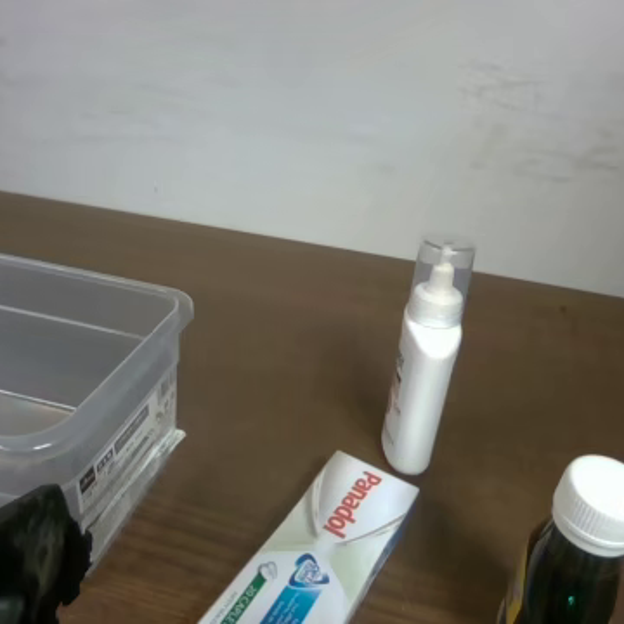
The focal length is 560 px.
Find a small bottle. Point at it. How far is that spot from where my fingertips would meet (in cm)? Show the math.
Where the fingertips would meet: pixel (340, 516), depth ≈ 9.5 cm
Small bottle: pixel (429, 330), depth ≈ 30.1 cm
Ahead = object depth - fingertip depth = 30.1 - 9.5 = 20.6 cm
Right of the fingertips ≈ 4.7 cm
Down from the fingertips ≈ -2.4 cm
Total distance = sqrt(ahead^2 + right^2 + down^2) = sqrt(20.6^2 + 4.7^2 + (-2.4)^2) = 21.3 cm
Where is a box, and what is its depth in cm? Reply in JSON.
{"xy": [302, 583], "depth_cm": 24.3}
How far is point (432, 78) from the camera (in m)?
0.554
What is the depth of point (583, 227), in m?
0.588
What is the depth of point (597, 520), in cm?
18.4
